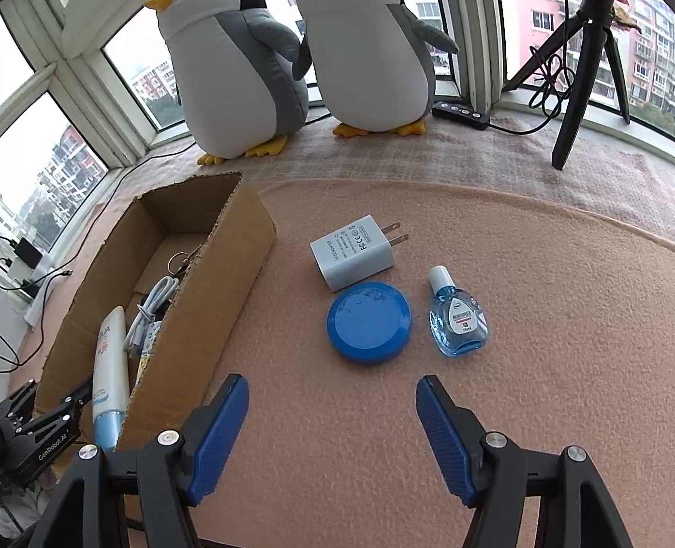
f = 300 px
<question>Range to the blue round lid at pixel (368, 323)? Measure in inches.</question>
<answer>I'd say 6.5 in.</answer>
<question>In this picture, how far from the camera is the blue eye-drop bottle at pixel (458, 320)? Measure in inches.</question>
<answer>The depth is 5.8 in.</answer>
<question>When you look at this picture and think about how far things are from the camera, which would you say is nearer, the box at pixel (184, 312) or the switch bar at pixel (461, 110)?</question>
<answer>The box, it seems.</answer>
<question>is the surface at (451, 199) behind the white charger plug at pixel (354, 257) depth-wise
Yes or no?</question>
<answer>Yes.</answer>
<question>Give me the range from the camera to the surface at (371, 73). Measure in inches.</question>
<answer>I'd say 9.4 in.</answer>
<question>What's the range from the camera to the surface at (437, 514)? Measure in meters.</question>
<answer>Roughly 0.107 m from the viewpoint.</answer>
